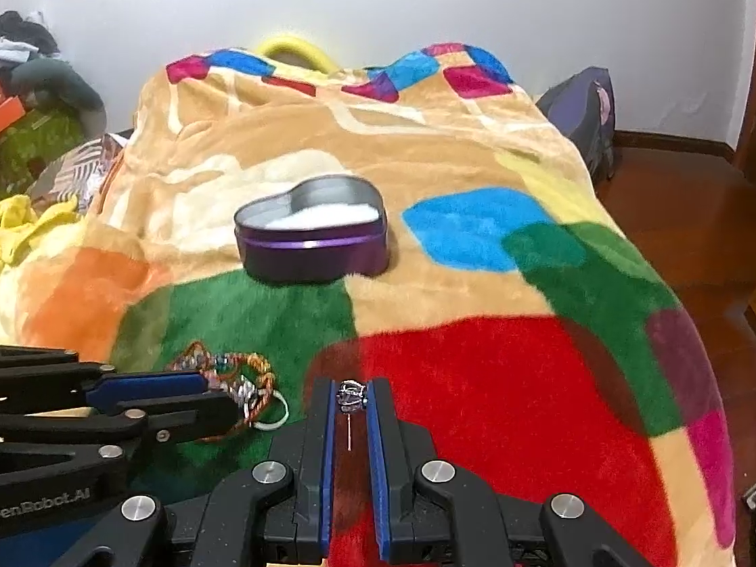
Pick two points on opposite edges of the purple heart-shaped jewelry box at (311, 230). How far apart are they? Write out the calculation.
Real size ≈ 9.4 cm
Edges: (237, 240), (386, 220)
Size in pixels = √((386 - 237)² + (240 - 220)²) = 150 px
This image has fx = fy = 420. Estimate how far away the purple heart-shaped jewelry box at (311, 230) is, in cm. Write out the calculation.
Distance = focal length · real size / size in pixels = 420 · 9.4 / 150 = 26.3 cm
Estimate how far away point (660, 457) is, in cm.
14.1
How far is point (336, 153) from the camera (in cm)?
39.6
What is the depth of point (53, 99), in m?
1.364
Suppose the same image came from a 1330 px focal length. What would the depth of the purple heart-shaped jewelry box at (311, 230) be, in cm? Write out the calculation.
Distance = focal length · real size / size in pixels = 1330 · 9.4 / 150 = 83.3 cm
